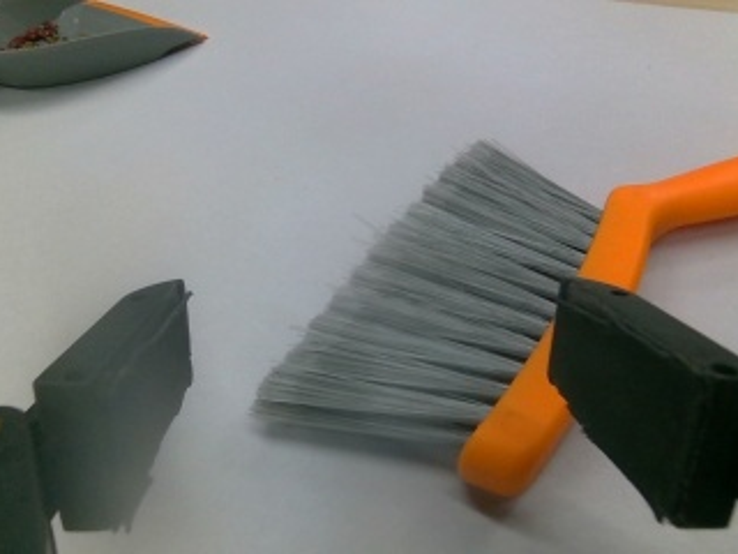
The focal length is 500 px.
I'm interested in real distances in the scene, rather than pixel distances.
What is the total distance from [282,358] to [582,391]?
0.097 m

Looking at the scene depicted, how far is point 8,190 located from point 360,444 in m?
0.227

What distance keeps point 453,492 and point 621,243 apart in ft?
0.306

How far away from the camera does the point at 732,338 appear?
156 mm

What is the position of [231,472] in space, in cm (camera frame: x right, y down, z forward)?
(-3.8, 5.4, 13.6)

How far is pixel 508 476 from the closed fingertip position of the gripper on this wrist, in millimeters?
52

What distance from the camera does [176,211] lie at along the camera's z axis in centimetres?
21.7

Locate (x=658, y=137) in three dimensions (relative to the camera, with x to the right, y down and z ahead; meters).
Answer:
(0.125, -0.061, 0.228)

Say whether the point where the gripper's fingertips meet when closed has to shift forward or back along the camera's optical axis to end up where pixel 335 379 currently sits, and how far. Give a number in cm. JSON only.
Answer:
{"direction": "forward", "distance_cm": 4.1}

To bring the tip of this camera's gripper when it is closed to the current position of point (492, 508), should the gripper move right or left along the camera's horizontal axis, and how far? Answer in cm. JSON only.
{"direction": "right", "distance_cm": 3.1}

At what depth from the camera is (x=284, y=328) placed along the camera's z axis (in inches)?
6.64

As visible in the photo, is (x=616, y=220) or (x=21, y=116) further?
(x=21, y=116)

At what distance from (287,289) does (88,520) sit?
122mm

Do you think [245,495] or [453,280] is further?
[453,280]

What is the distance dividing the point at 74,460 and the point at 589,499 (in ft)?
0.385

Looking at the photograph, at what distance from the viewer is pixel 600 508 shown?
125 mm

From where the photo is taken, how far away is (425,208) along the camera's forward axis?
20.5 cm

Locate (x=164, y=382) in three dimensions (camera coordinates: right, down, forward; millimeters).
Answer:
(-34, 17, 80)

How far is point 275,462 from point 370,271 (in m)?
0.076

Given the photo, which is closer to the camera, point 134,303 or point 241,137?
point 134,303

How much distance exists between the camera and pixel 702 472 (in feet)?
0.227

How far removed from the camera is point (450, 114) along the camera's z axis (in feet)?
0.836

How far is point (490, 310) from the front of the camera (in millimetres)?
168

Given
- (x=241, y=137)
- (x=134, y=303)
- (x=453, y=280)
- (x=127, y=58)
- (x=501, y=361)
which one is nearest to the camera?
(x=134, y=303)

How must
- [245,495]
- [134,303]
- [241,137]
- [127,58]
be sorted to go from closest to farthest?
[134,303]
[245,495]
[241,137]
[127,58]

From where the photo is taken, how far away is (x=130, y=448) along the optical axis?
0.067 m

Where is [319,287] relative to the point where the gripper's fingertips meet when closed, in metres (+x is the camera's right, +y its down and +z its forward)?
(-0.017, -0.005, 0.067)
